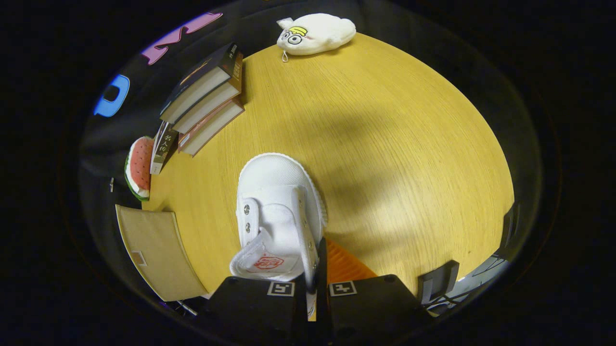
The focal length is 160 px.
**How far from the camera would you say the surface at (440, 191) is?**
13.4cm

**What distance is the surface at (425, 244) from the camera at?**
12.9cm

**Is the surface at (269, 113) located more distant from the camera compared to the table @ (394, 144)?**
yes

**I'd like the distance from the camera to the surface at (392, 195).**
15.2cm

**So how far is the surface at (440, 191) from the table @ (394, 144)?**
8.3cm

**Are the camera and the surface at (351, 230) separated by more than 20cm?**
no

